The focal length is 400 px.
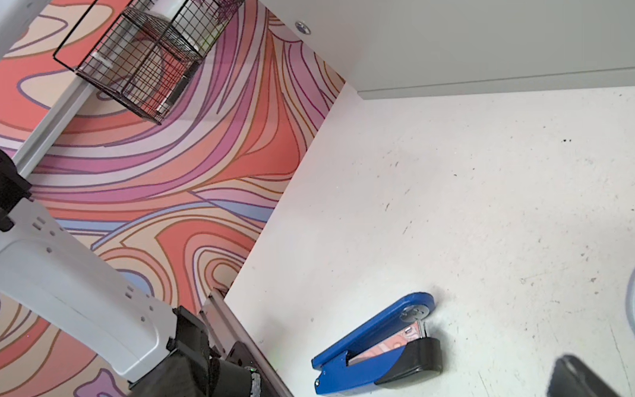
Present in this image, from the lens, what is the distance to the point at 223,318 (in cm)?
73.8

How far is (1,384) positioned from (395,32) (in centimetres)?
77.1

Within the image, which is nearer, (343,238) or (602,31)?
(602,31)

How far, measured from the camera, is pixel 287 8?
0.580 metres

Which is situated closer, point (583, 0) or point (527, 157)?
point (583, 0)

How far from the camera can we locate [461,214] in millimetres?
412

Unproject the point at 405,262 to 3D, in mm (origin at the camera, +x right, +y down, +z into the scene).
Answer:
(100, 66, 448)

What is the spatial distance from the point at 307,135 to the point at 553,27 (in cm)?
61.8

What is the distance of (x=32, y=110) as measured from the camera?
0.676 metres

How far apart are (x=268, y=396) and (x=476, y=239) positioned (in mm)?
307

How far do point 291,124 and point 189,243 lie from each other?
29.8cm

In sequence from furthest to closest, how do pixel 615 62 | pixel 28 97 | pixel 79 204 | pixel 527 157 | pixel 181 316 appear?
pixel 79 204 → pixel 28 97 → pixel 181 316 → pixel 527 157 → pixel 615 62

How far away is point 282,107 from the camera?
856mm

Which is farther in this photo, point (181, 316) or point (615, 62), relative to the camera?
point (181, 316)

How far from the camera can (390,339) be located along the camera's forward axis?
1.262 ft

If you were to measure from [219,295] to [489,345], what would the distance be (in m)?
0.591

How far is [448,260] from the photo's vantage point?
400 mm

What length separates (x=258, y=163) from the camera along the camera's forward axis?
2.784ft

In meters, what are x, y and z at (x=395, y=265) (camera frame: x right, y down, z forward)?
(0.092, 0.070, 0.458)

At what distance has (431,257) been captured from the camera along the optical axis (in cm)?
41.9

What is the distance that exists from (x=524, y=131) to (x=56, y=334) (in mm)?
769

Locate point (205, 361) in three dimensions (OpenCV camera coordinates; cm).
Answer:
(-12.2, 17.1, 50.3)

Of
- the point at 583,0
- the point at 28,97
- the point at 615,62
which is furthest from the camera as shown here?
the point at 28,97
